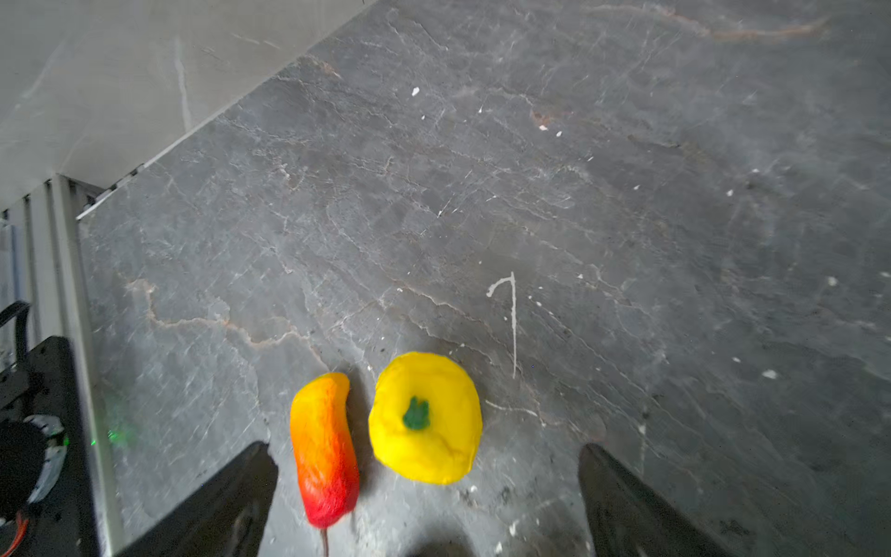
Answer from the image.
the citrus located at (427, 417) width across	6 cm
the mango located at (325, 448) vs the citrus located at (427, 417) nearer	the citrus
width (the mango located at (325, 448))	4 cm
